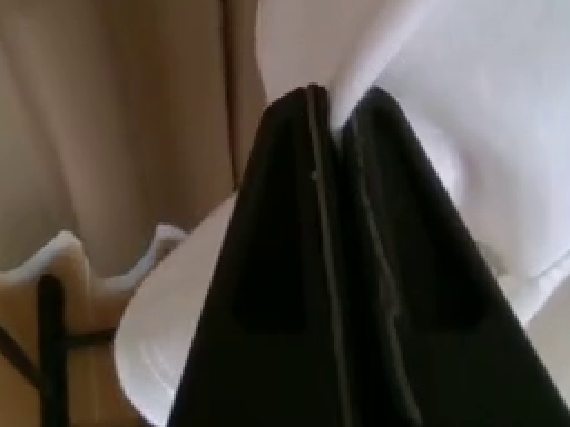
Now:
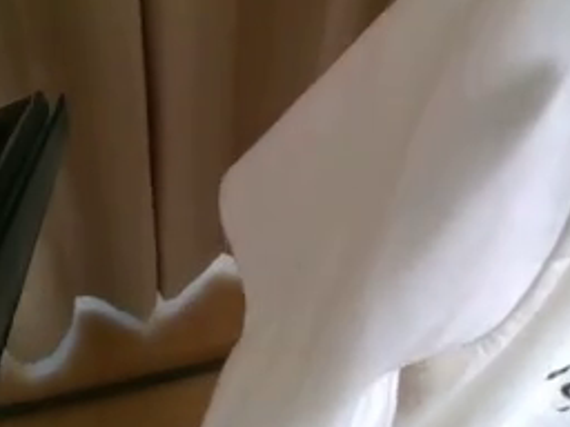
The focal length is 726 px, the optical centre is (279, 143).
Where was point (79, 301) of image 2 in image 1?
[158, 228]
